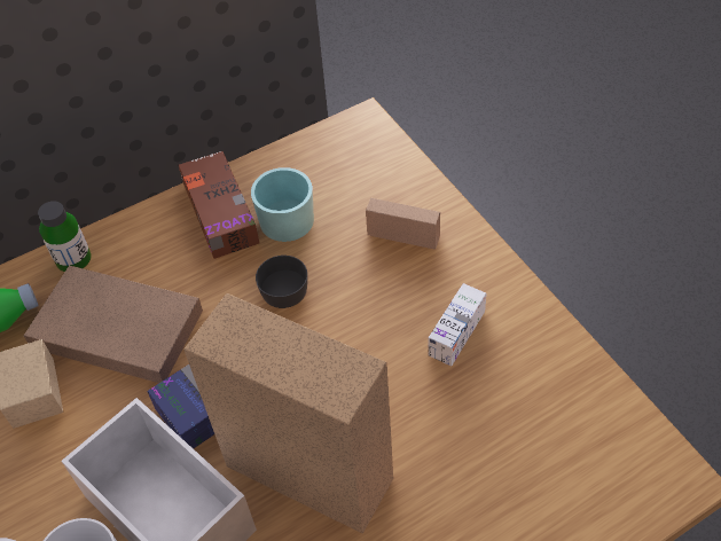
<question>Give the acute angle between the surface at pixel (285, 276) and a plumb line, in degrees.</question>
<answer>89</answer>
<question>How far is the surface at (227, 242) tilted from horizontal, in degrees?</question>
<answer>90</answer>
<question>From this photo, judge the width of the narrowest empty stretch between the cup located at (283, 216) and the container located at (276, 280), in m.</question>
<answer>0.043</answer>
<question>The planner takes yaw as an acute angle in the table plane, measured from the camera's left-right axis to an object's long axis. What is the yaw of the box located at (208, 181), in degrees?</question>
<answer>68</answer>
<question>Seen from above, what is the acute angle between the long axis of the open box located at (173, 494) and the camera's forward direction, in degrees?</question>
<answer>43</answer>
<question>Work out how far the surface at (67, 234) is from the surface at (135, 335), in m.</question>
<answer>0.159</answer>
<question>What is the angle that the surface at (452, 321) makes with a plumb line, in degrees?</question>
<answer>90</answer>
